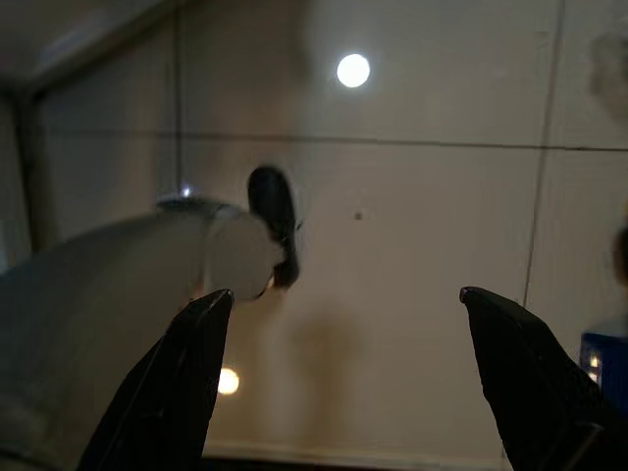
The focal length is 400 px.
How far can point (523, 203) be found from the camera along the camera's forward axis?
2.044 feet

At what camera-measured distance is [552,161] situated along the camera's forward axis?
2.028 feet

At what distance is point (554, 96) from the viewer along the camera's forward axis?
0.600 metres

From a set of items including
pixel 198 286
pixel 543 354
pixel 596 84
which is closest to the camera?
pixel 543 354

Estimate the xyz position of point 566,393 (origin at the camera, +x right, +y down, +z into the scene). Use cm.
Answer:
(4.5, 3.0, 7.1)

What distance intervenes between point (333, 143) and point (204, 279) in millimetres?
393

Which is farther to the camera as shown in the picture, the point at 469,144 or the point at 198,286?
the point at 469,144

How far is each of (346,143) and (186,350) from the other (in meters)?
0.552

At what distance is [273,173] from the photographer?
1.991 ft

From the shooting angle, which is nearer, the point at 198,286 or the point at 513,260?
the point at 198,286

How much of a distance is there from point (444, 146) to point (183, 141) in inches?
15.94

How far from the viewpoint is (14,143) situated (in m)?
0.636

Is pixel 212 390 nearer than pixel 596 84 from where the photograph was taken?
Yes

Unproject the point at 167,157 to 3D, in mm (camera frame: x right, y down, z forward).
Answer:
(-230, -112, 617)

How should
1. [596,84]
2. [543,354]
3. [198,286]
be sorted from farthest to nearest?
[596,84] > [198,286] > [543,354]

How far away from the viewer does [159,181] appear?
0.620m

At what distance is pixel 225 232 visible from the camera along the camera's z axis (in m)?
0.308

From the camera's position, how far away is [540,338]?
0.274 feet

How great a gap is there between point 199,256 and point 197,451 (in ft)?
0.613

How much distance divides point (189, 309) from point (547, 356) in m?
0.081

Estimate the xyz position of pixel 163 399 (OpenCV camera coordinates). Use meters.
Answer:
(-0.028, 0.031, 0.072)

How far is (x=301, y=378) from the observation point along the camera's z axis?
66.2cm

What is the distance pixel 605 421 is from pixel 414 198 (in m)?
0.569
